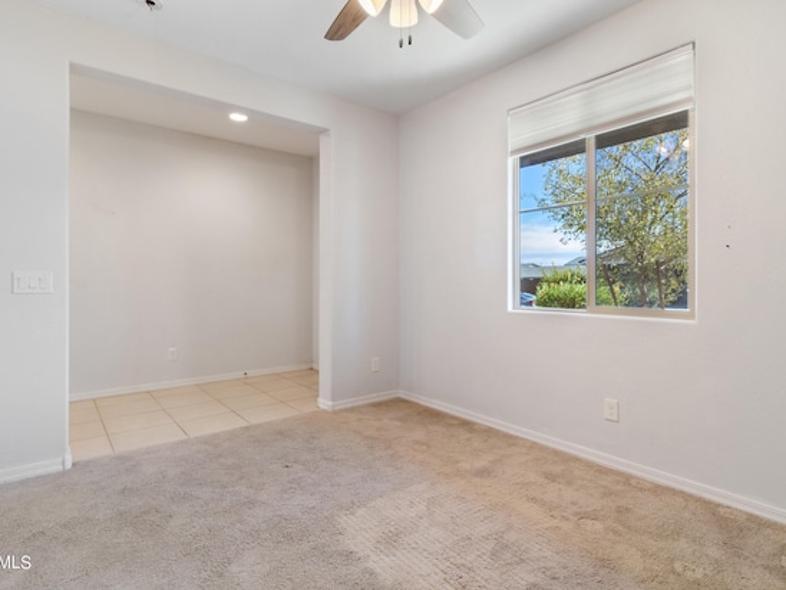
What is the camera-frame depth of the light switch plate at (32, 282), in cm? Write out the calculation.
Opposite edges: (11, 282), (53, 282)
True span across the line of sight: about 23.1 cm
Apparent span = 53 - 11 = 42 px
Focal length: about 430 px
Distance from the camera = focal length * true span / apparent span = 430 * 23.1 / 42 = 236.5 cm
